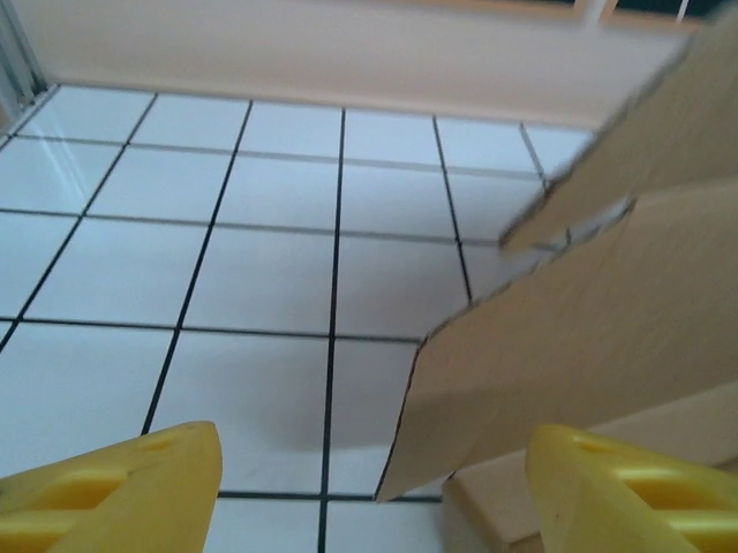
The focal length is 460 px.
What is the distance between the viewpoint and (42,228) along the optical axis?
34.0 cm

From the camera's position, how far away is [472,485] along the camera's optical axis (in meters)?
0.214

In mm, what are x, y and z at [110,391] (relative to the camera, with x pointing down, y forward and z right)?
(65, 262, -148)

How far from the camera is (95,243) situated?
1.099 ft

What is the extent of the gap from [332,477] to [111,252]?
0.227 metres

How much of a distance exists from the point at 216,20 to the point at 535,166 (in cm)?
36.2

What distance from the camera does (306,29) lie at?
0.476 m

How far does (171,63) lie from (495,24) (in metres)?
0.353

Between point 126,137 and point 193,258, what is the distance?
0.178 metres

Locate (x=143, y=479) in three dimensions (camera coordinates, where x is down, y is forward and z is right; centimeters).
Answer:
(3.0, 6.8, -3.4)

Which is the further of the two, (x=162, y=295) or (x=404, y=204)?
(x=404, y=204)

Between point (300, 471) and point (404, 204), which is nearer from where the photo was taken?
point (300, 471)

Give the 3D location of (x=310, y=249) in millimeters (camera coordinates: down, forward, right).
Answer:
(-23, 353, -43)

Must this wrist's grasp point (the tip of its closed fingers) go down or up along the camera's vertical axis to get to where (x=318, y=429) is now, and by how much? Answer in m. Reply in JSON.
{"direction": "down", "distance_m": 0.051}

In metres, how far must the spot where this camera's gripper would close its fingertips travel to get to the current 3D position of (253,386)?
0.194

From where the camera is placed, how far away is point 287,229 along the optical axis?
0.364 metres

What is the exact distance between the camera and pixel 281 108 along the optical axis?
486 millimetres

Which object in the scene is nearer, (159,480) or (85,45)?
(159,480)

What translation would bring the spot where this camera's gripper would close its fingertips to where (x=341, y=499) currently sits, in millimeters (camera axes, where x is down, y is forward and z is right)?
(80, 142, -14)

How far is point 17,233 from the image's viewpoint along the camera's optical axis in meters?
0.334

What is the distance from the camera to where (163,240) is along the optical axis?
344mm

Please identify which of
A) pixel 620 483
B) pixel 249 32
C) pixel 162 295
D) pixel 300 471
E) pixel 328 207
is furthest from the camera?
pixel 249 32

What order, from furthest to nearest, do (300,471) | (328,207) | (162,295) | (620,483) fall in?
(328,207)
(162,295)
(300,471)
(620,483)

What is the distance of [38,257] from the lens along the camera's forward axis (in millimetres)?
321

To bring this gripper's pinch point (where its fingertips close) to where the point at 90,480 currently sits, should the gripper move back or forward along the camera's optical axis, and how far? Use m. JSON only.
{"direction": "back", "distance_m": 0.022}

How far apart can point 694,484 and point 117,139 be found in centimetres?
48.1

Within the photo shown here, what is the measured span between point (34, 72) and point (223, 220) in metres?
0.334
